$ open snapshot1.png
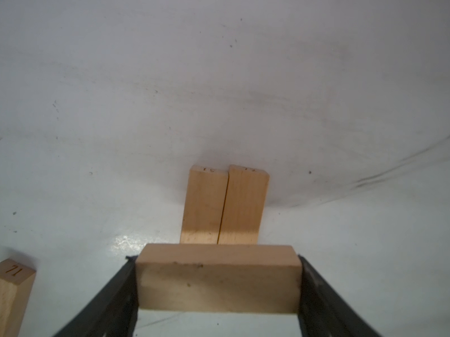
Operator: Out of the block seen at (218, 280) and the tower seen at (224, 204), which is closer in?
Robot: It's the block.
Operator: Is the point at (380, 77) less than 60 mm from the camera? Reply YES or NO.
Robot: NO.
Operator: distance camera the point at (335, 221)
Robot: I'd say 138 mm.
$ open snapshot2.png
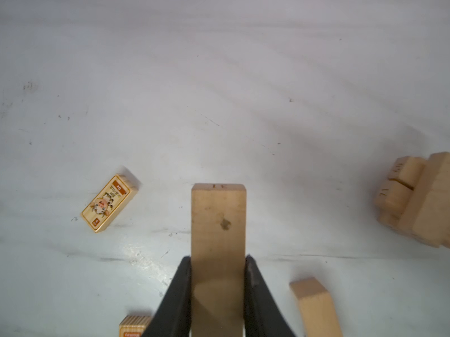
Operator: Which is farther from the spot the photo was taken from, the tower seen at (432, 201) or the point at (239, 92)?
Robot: Farther: the point at (239, 92)
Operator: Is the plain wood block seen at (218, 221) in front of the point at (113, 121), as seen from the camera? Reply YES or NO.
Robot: YES.
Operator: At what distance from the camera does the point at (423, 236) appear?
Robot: Depth: 171 mm.
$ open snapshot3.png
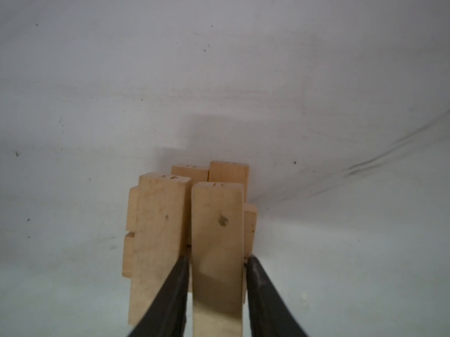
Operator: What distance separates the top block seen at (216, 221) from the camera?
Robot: 88 mm from the camera.
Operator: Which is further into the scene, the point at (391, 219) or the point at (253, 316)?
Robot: The point at (391, 219).
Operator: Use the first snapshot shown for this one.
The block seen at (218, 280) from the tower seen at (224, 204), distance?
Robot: The distance is about 42 mm.
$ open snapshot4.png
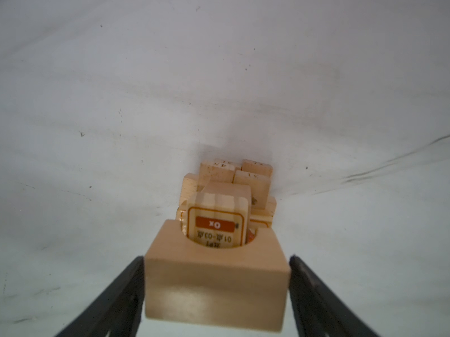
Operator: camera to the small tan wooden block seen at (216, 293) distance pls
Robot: Depth: 80 mm.
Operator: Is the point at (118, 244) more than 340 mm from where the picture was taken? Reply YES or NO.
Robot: NO.
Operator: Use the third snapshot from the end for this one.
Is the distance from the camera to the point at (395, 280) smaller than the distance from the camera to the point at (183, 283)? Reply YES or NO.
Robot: NO.
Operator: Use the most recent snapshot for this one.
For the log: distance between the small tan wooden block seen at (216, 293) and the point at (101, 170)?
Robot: It comes to 172 mm.
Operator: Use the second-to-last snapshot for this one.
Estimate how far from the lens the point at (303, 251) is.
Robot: Around 131 mm.
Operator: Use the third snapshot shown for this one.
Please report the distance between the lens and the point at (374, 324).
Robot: Its depth is about 130 mm.
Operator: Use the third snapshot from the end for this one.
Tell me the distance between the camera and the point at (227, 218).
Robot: The point at (227, 218) sits about 86 mm away.
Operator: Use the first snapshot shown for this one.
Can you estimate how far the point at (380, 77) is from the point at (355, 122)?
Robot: Somewhere around 29 mm.
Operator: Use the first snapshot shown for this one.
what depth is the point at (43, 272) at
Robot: Depth: 145 mm.
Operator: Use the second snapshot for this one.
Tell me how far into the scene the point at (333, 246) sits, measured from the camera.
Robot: 212 mm or so.
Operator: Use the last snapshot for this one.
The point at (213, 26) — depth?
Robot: It's about 150 mm away.
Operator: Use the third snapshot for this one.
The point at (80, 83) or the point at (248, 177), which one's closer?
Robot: The nearer one is the point at (248, 177).
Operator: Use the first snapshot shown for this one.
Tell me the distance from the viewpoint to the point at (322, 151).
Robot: Approximately 129 mm.
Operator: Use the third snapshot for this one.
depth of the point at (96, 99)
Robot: Estimated at 135 mm.
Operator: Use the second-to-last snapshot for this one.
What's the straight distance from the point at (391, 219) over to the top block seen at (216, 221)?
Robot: The distance is about 113 mm.
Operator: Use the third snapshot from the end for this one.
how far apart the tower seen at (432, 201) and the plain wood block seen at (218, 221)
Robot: Just about 202 mm.
